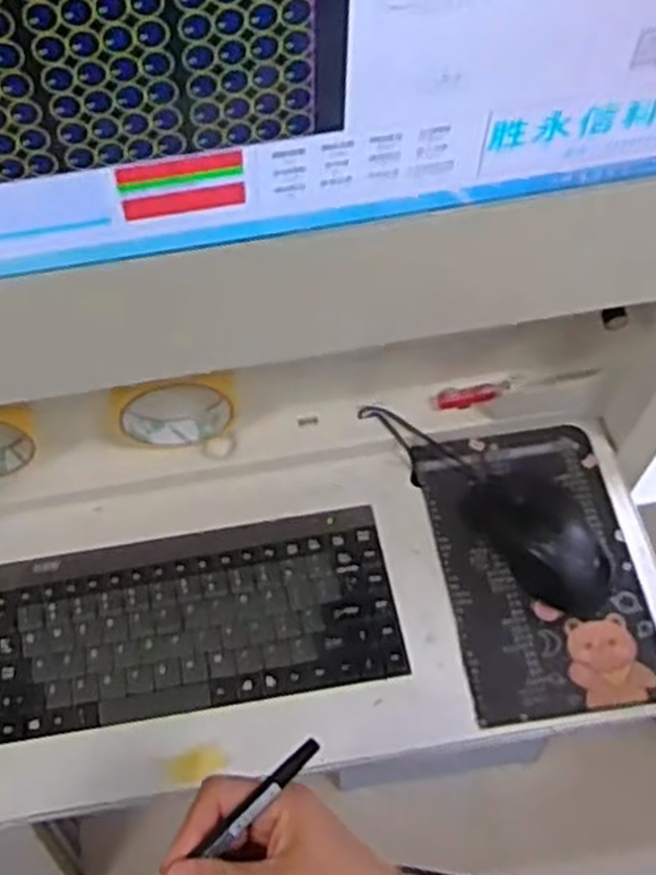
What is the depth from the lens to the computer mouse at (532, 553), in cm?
64.6
